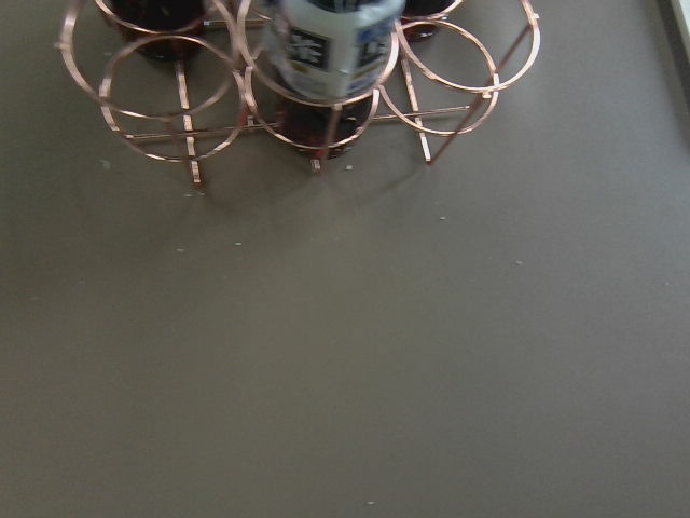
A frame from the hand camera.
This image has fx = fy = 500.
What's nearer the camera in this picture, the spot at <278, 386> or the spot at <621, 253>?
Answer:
spot at <278, 386>
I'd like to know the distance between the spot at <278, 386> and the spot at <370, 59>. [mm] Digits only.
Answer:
224
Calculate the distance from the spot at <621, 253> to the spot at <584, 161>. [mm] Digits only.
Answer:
82
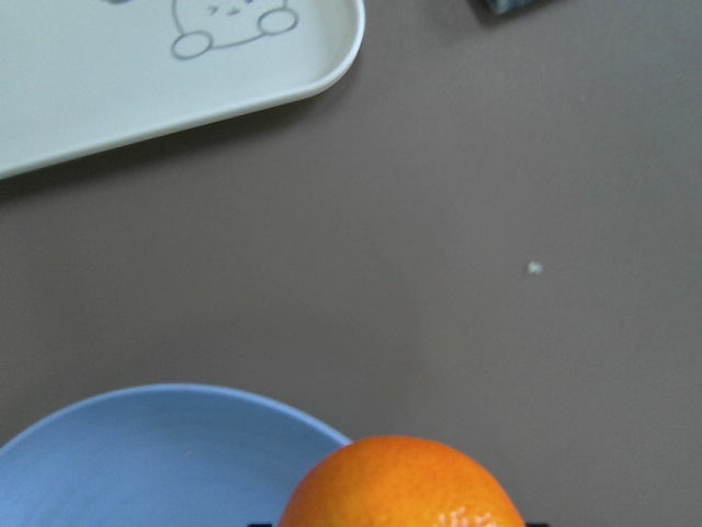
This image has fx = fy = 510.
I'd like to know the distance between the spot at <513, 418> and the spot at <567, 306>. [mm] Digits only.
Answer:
53
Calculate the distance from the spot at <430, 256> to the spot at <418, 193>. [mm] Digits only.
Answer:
28
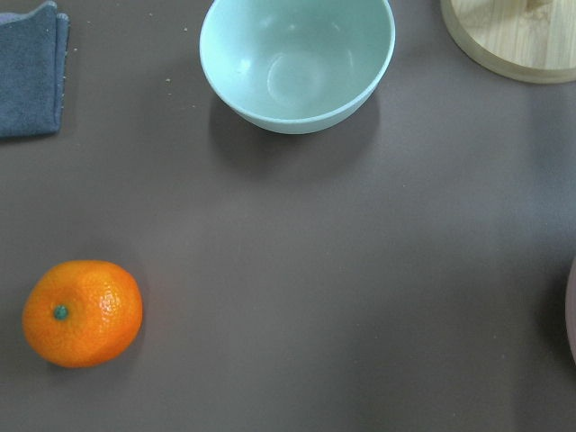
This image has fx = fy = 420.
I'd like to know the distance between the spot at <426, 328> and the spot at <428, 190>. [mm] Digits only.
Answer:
98
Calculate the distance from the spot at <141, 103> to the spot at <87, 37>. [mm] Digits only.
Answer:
92
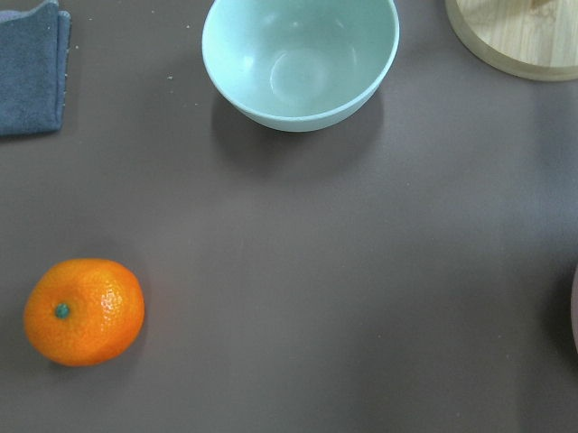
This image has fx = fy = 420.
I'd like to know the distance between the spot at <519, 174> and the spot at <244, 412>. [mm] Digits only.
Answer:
254
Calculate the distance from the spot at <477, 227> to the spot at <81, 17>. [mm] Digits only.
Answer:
384
